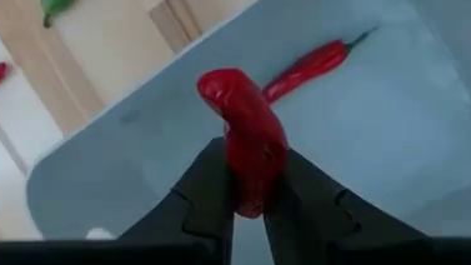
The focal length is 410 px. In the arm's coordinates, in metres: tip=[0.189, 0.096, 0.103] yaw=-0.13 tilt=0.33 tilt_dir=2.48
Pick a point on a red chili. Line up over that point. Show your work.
Red chili: at (242, 128)
Going straight down, the gripper lands at: (285, 89)
Offset right in the image ≈ 0.003 m
Offset up in the image ≈ 0.015 m, after correcting for the viewing angle (in raw pixels, the point is below the landing spot)
Image right, in the arm's axes = (cos(yaw), sin(yaw)) = (cos(-0.13), sin(-0.13)) = (0.992, -0.130)
Image up, in the arm's axes = (-sin(yaw), cos(yaw)) = (0.130, 0.992)
Move = offset right · image right + offset up · image up = 0.003 · (0.992, -0.130) + 0.015 · (0.130, 0.992) = (0.005, 0.014) m
Goal = tip + move = (0.189, 0.096) + (0.005, 0.014) = (0.194, 0.110) m
Length of the move = √(0.005² + 0.014²) = 0.015 m
Lined up before moving (within 0.02 m)? 0.015 < 0.02, so yes
